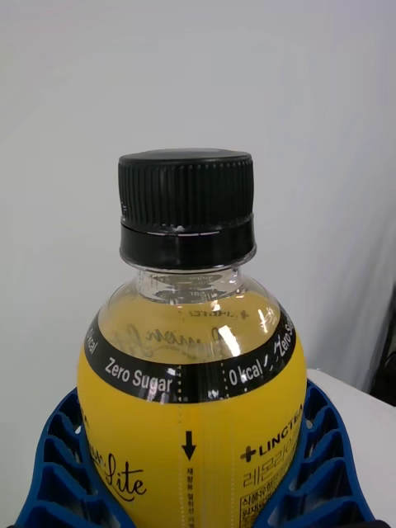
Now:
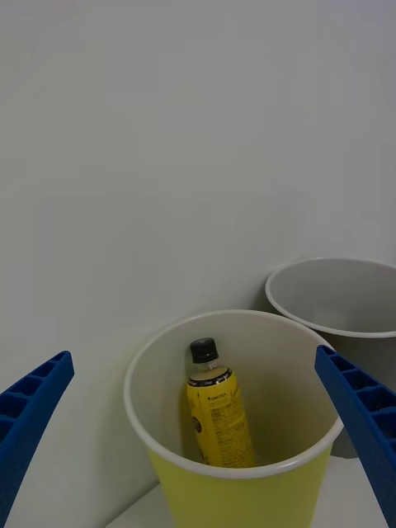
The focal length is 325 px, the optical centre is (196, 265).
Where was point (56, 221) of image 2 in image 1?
out of view
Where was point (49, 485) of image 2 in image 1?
out of view
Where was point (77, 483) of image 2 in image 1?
out of view
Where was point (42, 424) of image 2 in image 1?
on the gripper
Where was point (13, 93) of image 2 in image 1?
out of view
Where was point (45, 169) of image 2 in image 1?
out of view
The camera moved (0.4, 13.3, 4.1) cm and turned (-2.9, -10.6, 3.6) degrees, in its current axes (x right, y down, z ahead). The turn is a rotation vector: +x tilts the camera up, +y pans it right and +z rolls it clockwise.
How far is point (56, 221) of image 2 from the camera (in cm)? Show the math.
In image 1: out of view, so can't triangulate
Estimated depth ≈ 27.5 cm
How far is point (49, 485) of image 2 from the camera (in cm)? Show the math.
In image 1: out of view, so can't triangulate
Estimated depth ≈ 34.1 cm
